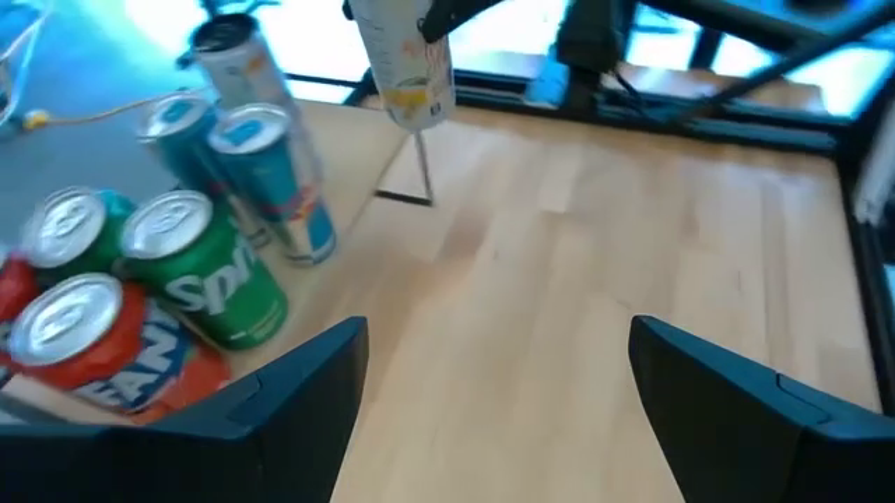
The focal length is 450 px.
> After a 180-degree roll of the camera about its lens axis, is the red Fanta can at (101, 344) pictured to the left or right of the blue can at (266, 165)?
Right.
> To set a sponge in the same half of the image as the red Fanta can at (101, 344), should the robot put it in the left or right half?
Left.
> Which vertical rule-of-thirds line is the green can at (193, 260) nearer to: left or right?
Left.
